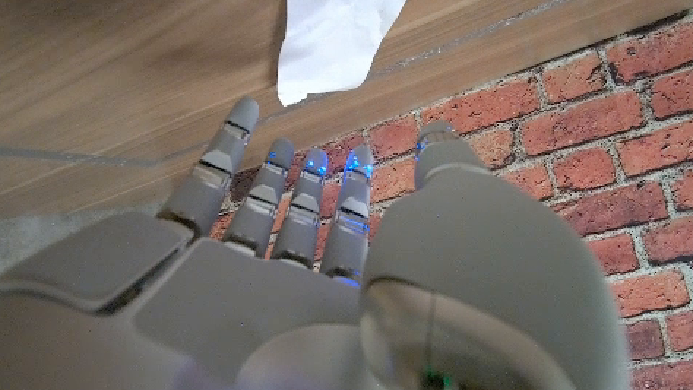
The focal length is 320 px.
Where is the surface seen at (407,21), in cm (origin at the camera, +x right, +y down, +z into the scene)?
(4.5, -12.3, 25.0)

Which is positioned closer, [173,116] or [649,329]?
[173,116]

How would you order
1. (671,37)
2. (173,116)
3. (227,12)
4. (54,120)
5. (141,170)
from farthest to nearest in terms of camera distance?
(671,37), (141,170), (173,116), (54,120), (227,12)

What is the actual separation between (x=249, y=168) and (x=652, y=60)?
0.691m

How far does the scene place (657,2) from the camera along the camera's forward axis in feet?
1.439

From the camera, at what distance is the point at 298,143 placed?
559 millimetres

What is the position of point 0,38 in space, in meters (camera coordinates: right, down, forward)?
(-0.152, -0.063, 0.128)

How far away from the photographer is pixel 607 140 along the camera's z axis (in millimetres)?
561

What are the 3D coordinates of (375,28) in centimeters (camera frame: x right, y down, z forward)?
(1.9, -10.8, 22.6)

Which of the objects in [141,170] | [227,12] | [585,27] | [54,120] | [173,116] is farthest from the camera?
[585,27]

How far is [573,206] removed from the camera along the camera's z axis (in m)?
0.570

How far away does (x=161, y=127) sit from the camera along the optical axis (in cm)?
28.5

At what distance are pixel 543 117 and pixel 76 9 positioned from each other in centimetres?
62.4

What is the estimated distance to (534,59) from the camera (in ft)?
1.696

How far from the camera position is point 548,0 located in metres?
0.309

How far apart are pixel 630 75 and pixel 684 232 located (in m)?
0.244

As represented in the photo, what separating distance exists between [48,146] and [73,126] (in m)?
0.044

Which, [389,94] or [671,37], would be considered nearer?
[389,94]

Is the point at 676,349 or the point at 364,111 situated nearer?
the point at 364,111

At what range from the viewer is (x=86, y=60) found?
0.532 ft

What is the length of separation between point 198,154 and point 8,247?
0.915ft

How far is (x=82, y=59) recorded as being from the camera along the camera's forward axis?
0.523 feet

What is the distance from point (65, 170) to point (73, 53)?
0.697 feet
